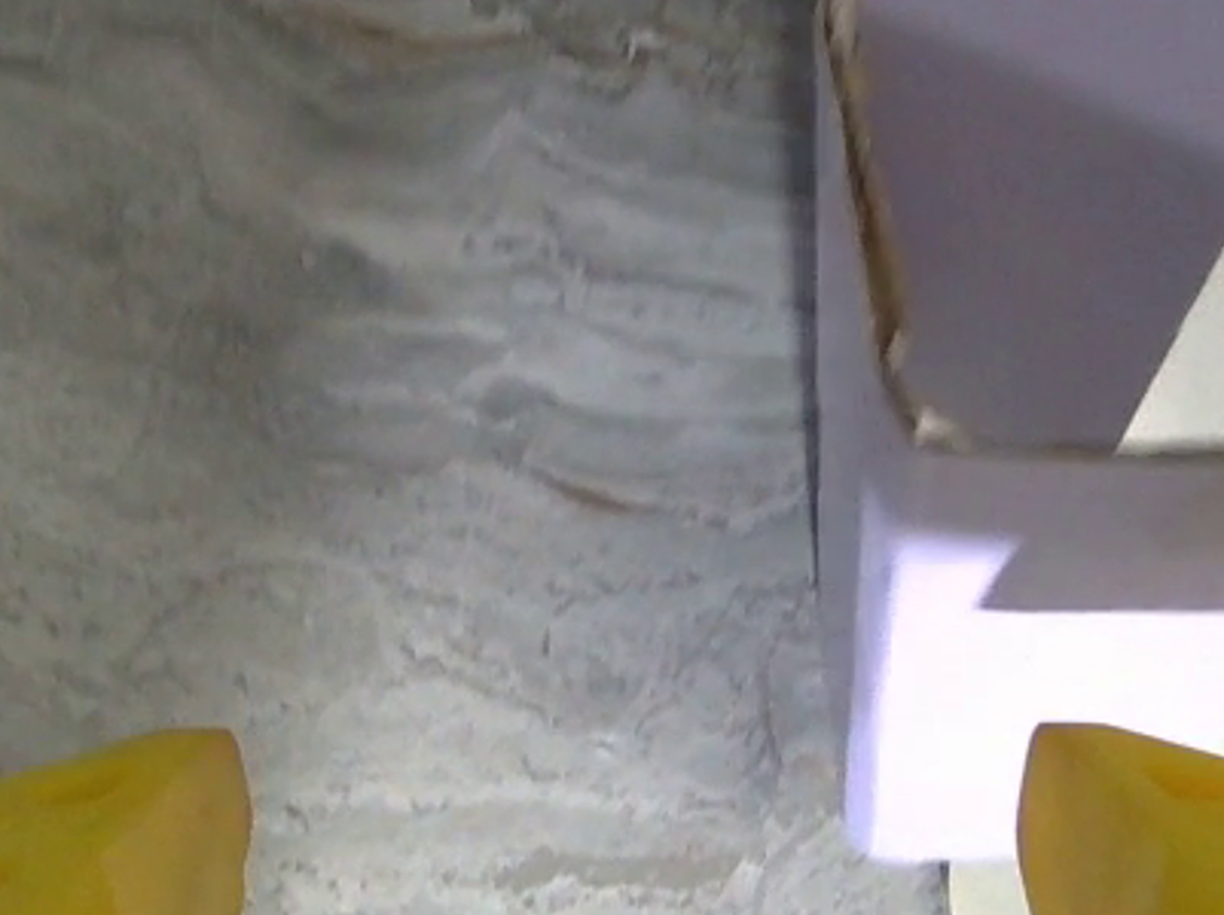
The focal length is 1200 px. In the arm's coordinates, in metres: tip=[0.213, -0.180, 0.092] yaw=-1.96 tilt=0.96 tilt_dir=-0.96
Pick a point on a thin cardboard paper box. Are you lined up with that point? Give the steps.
Thin cardboard paper box: pixel (1069, 83)
Spot straight below the gripper: (253, 770)
Error right in the image ≈ 0.030 m
Error up in the image ≈ 0.061 m
Image right, in the arm's axes = (cos(yaw), sin(yaw)) = (cos(-1.96), sin(-1.96)) = (-0.379, -0.925)
Image up, in the arm's axes = (-sin(yaw), cos(yaw)) = (0.925, -0.379)
Move = error right × image right + error up × image up = 0.030 × (-0.379, -0.925) + 0.061 × (0.925, -0.379) = (0.045, -0.051) m
New position = tip + move = (0.213, -0.180) + (0.045, -0.051) = (0.258, -0.231) m
Distance to move = √(0.045² + (-0.051)²) = 0.068 m
Lined up (within 0.02 m)? 0.068 ≥ 0.02, so no
